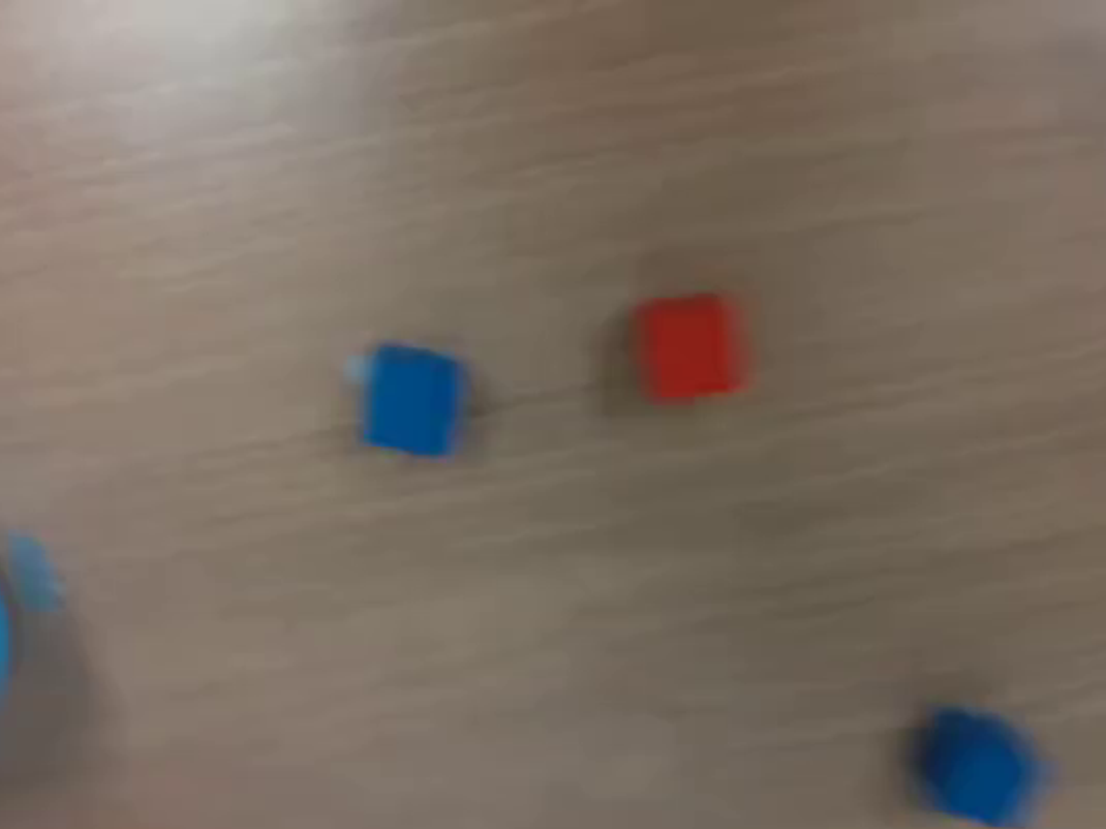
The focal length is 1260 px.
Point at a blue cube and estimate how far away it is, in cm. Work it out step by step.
Pixel: (416, 383)
Edge pixels: (403, 450), (423, 351)
Size in the image = √((423 − 403)² + (450 − 351)²) = 101 px
True size ≈ 2.8 cm
Depth = focal length × true size ÷ size in the image = 1260 × 2.8 ÷ 101 = 34.9 cm
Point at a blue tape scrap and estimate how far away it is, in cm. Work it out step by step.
Pixel: (36, 577)
Edge pixels: (28, 537), (42, 610)
Size in the image = √((42 − 28)² + (610 − 537)²) = 74 px
True size ≈ 2.3 cm
Depth = focal length × true size ÷ size in the image = 1260 × 2.3 ÷ 74 = 39.2 cm
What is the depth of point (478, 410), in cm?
37.9
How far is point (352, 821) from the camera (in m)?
0.415
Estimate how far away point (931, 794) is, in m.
0.387
